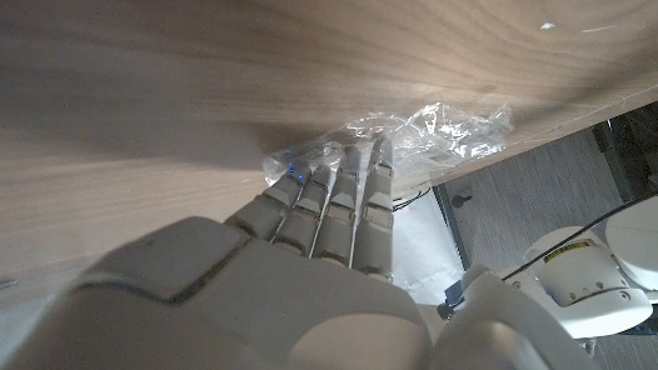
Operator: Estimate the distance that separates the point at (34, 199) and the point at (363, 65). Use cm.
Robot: 15.0 centimetres
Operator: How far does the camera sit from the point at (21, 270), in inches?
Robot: 10.1 inches
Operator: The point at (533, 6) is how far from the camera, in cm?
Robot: 9.1 centimetres
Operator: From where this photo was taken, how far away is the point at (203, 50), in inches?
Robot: 2.9 inches
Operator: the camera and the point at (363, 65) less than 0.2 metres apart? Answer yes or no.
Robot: yes
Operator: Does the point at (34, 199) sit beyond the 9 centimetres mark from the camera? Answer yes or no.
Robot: yes
